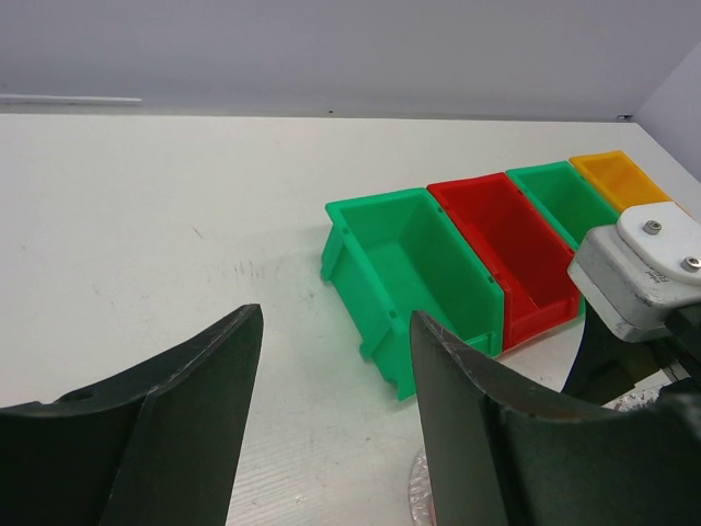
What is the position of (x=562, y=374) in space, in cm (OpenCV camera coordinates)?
(22.8, 11.3, 45.4)

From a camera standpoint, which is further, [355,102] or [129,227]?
[355,102]

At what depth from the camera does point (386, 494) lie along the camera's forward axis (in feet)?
1.110

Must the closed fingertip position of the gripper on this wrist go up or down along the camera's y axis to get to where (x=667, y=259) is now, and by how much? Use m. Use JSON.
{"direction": "up", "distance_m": 0.020}

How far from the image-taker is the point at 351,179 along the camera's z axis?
1.796 ft

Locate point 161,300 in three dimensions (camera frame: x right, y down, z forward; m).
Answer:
(-0.167, 0.029, 0.385)

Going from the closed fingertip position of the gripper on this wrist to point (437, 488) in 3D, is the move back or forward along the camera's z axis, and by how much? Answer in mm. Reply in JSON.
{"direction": "back", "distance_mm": 48}

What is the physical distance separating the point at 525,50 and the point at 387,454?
2.166ft

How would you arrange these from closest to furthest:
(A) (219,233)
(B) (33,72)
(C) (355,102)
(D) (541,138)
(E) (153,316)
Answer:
1. (E) (153,316)
2. (A) (219,233)
3. (B) (33,72)
4. (C) (355,102)
5. (D) (541,138)

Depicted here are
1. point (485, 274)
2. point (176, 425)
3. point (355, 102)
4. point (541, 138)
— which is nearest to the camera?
point (176, 425)

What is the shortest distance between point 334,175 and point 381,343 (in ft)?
0.829

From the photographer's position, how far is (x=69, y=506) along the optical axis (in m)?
0.055

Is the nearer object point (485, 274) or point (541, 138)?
point (485, 274)

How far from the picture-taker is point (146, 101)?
54.8 centimetres

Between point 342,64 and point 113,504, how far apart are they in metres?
0.631

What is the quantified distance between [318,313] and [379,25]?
408mm

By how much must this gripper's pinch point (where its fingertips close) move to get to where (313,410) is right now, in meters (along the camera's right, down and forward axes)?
(-0.024, 0.103, 0.214)

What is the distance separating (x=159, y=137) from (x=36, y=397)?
310 mm

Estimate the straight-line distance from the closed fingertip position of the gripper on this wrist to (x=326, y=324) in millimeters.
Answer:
269

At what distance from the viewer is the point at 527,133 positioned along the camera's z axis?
739 millimetres

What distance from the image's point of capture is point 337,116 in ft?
2.146

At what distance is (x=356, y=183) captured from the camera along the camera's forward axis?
54.6 centimetres

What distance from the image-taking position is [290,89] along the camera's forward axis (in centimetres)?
61.0

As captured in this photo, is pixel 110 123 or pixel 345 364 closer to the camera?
pixel 345 364

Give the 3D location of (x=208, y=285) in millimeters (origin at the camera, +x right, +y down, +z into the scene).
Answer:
(-132, 17, 406)

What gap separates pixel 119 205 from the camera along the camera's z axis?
0.432 m

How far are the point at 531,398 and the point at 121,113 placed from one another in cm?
58.9
